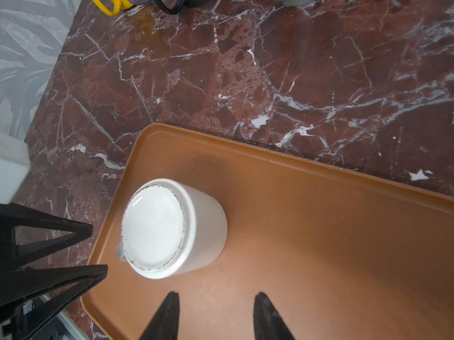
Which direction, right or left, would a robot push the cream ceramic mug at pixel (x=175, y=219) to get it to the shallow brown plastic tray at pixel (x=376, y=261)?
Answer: right
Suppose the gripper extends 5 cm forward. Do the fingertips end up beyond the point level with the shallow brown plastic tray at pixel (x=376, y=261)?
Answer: no
